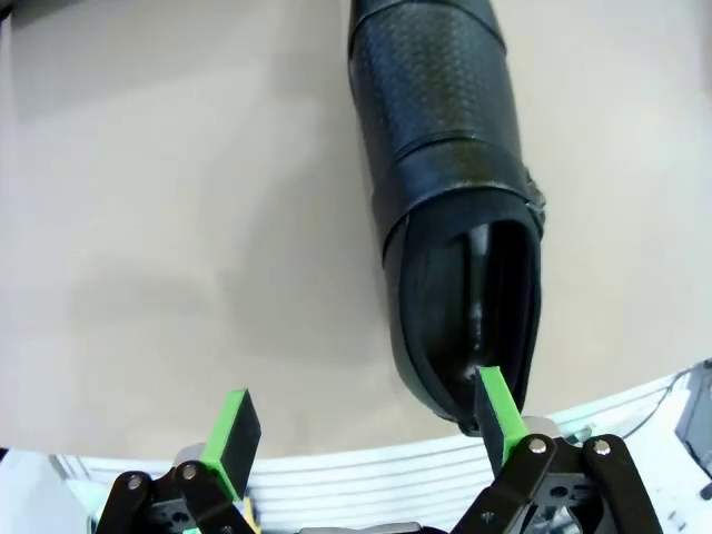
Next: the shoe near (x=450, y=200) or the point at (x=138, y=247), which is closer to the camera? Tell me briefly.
Pretty sure it's the shoe near (x=450, y=200).

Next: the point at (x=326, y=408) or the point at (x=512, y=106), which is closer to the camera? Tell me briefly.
Pretty sure it's the point at (x=512, y=106).

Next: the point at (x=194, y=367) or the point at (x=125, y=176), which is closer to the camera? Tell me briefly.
Pretty sure it's the point at (x=125, y=176).

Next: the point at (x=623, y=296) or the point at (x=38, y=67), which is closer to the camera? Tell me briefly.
Pretty sure it's the point at (x=38, y=67).

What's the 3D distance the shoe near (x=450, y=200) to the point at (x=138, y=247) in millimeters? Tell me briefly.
Around 188mm.

